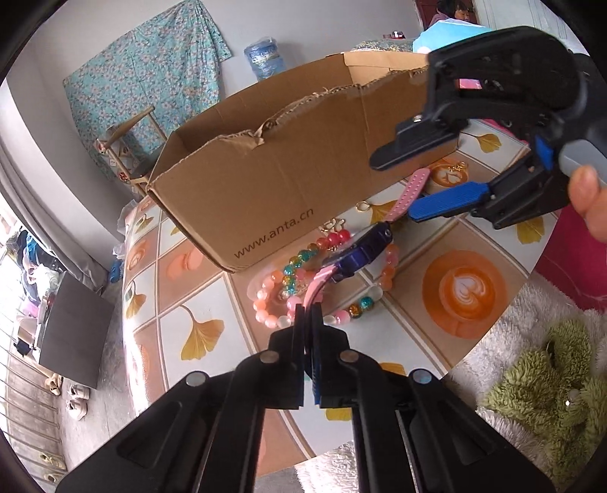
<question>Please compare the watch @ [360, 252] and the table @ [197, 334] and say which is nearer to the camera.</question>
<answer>The watch is the nearer one.</answer>
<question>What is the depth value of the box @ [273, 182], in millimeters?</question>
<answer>Its depth is about 168 millimeters.</answer>
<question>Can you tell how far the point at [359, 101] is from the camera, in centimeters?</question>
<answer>Close to 14.9 centimeters.</answer>
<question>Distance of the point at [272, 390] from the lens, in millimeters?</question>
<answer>Estimated at 67 millimeters.</answer>
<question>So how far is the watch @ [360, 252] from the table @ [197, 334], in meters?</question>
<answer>It comes to 0.155 meters.</answer>
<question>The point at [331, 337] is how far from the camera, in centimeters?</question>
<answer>Depth: 9.0 centimeters.</answer>
